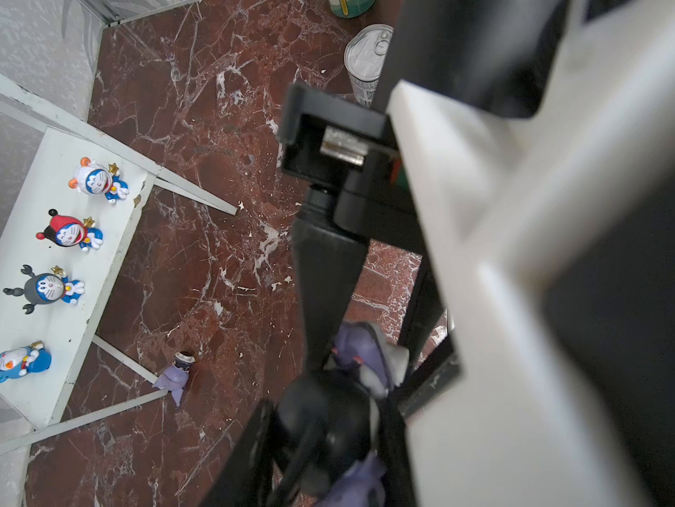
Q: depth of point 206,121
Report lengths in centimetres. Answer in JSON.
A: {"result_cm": 50.4}
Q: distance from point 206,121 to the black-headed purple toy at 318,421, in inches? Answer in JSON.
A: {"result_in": 21.8}
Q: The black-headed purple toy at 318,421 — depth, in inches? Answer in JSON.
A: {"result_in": 3.0}
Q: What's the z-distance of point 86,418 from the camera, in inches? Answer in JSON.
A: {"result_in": 12.6}
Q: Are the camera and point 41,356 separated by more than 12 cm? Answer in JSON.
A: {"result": true}
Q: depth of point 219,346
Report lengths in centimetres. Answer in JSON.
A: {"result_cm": 43.2}
